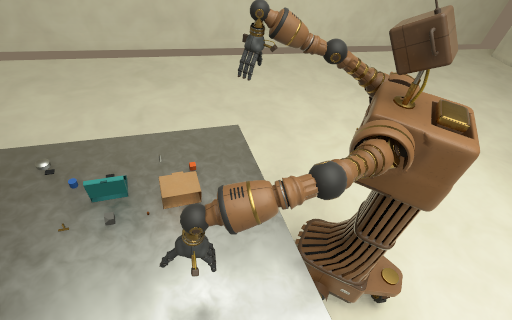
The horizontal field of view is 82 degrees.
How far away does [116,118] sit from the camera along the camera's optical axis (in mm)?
2800

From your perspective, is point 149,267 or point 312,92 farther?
point 312,92

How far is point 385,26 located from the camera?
490.5 centimetres

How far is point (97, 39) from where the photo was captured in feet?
11.906

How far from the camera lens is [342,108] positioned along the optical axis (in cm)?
346.6

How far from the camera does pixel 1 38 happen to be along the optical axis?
10.846 feet

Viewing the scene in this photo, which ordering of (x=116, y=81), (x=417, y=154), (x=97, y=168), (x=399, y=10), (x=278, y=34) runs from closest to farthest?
1. (x=417, y=154)
2. (x=278, y=34)
3. (x=97, y=168)
4. (x=116, y=81)
5. (x=399, y=10)

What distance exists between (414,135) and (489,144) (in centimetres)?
311.4

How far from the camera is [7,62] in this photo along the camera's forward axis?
127.97 inches

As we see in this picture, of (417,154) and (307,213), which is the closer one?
(417,154)

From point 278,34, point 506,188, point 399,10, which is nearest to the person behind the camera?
point 278,34

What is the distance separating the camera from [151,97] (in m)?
3.124

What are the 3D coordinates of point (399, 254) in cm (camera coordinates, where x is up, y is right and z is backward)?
(-67.6, 102.6, -211.5)

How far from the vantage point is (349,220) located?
167.1cm

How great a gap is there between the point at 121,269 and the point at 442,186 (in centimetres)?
116.7

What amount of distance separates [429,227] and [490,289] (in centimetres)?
52.5

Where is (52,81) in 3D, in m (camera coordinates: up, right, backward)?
(0.823, -2.133, -3.101)

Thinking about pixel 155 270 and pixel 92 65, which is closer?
pixel 155 270

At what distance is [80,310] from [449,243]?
241.5cm

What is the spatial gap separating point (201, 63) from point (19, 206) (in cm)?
303.3

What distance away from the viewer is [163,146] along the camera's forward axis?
4.931 ft

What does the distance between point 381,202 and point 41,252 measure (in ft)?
4.398

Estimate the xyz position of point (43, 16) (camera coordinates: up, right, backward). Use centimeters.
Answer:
(159.8, -236.6, -329.5)
